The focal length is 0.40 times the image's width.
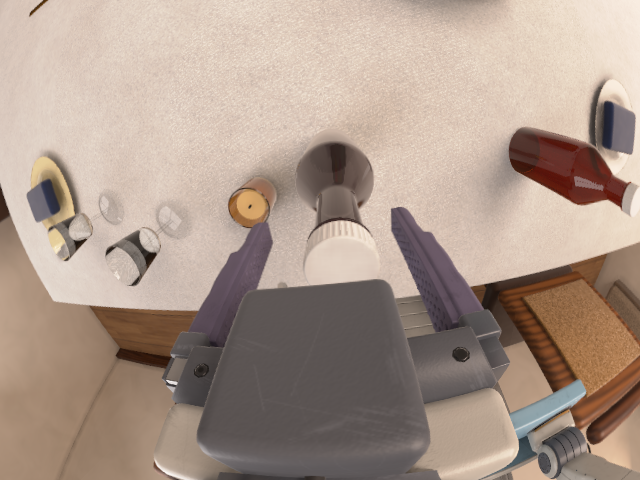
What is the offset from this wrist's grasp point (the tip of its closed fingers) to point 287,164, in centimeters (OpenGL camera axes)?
(-6.1, 11.7, -24.3)

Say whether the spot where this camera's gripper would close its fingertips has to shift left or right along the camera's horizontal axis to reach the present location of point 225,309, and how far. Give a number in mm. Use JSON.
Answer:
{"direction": "left", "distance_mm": 45}

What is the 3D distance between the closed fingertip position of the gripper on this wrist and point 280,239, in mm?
324

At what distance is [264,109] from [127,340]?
2.80 m

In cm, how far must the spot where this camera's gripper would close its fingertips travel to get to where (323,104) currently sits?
28.1

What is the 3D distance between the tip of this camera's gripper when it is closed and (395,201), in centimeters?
30.4

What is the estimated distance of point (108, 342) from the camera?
1933 mm

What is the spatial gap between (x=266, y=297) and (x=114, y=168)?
585mm

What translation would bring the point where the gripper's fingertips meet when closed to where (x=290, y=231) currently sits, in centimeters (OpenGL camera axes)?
(-6.2, 0.6, -30.4)

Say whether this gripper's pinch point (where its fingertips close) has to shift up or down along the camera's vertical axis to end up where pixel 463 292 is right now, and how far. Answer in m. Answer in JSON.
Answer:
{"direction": "down", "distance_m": 0.029}

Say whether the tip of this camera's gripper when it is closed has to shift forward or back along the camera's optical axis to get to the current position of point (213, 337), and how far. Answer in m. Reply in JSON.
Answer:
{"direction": "back", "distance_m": 0.086}

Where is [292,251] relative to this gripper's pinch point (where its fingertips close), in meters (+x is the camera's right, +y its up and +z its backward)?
(-0.060, -0.032, -0.325)

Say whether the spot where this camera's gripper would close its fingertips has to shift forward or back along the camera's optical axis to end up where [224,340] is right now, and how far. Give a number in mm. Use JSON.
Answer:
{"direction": "back", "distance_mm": 81}

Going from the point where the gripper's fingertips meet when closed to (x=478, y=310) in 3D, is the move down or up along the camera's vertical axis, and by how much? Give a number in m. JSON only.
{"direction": "down", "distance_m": 0.034}

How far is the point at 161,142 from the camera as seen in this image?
0.39 m

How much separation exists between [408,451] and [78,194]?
762 mm

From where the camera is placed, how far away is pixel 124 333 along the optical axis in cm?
192.0

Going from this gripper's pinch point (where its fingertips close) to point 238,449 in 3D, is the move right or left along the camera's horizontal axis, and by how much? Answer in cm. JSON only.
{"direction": "left", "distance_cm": 1.7}

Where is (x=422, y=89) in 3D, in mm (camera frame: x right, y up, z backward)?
(166, 244, -340)

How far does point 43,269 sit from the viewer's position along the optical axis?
0.58 m
